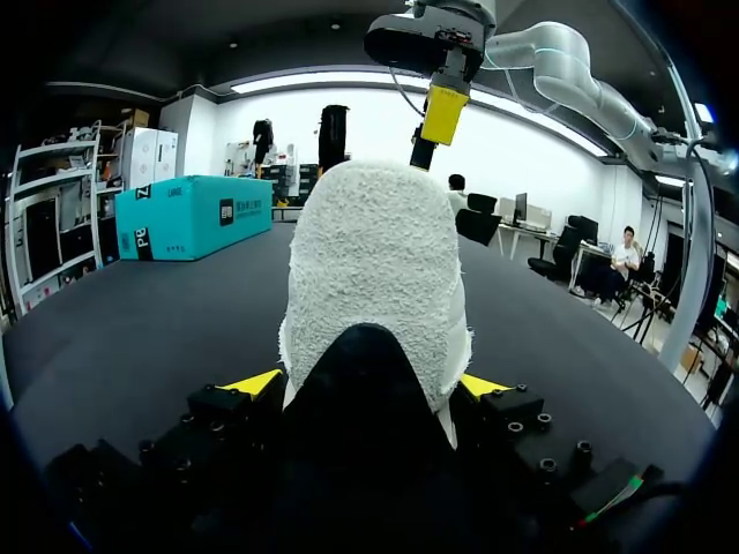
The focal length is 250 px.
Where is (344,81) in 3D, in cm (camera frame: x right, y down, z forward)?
(-29.0, -262.8, 235.7)

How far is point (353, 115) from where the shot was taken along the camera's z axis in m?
2.677

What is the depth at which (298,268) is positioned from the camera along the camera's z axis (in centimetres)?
7.5

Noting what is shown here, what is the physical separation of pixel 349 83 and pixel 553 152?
3302 mm

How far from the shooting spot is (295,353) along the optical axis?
7.7cm

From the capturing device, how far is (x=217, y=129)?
2688 mm

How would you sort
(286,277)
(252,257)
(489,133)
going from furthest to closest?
(489,133), (252,257), (286,277)

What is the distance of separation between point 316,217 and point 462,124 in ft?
11.899

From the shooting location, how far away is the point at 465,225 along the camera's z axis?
6.363ft

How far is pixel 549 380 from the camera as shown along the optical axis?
0.140 metres

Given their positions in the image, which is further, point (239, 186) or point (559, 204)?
point (559, 204)

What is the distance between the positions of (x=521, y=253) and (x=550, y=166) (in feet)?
5.218

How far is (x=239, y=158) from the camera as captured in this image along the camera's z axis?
9.347 ft

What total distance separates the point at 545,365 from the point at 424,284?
174 millimetres

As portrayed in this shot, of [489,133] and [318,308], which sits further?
[489,133]

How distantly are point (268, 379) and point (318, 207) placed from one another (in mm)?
72

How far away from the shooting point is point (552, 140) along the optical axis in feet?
8.421

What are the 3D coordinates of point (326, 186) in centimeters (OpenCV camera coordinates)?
(-1.3, -3.0, 7.0)

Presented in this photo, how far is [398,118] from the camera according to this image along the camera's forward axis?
2674 mm

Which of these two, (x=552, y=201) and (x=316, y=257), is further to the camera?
(x=552, y=201)

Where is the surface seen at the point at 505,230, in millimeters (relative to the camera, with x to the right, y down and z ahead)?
(1866, -718, 2866)

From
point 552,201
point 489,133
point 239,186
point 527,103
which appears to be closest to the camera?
point 239,186

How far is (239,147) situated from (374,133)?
1957mm
